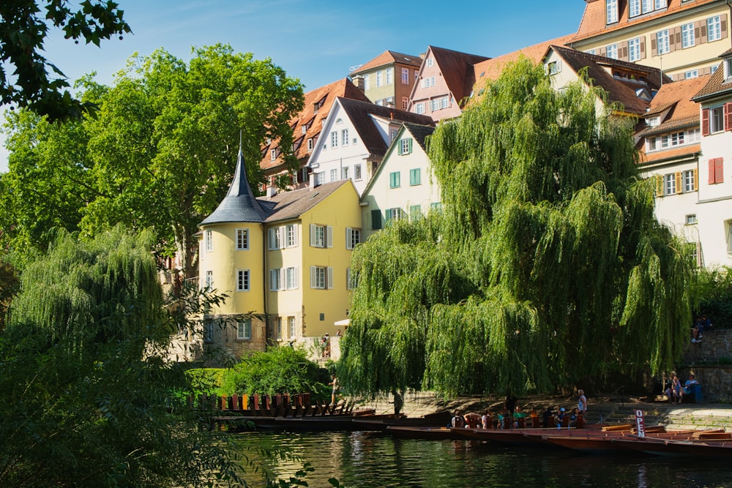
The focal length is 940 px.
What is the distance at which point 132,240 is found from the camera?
44094 mm

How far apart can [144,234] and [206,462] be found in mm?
33794

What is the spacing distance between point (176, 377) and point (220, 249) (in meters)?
35.4

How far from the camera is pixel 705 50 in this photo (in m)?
57.2

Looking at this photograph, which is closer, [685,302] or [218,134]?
[685,302]

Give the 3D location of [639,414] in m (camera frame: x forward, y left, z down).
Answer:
(24.48, -7.09, 4.42)

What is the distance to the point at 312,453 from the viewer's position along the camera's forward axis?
26266 mm

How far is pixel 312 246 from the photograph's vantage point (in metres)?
48.0

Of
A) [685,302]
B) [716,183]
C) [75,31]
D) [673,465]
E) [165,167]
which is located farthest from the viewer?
[165,167]

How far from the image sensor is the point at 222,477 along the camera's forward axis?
12750mm

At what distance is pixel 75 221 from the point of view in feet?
182

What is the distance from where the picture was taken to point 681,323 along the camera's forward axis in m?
27.3

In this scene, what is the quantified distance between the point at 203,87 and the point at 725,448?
121 ft

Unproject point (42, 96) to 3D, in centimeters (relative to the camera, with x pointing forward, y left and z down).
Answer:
(969, 332, -151)

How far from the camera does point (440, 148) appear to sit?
31.5 m

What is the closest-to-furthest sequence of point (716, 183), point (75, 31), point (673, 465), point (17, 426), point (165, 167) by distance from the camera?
point (75, 31)
point (17, 426)
point (673, 465)
point (716, 183)
point (165, 167)

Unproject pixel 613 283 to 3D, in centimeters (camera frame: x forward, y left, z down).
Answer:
(2784, -729, 117)

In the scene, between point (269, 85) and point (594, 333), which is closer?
point (594, 333)

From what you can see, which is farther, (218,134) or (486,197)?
(218,134)

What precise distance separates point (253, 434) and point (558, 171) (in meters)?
13.5

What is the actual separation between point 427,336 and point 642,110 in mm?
22378

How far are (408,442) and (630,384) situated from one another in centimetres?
817

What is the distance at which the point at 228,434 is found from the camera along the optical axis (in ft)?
43.3
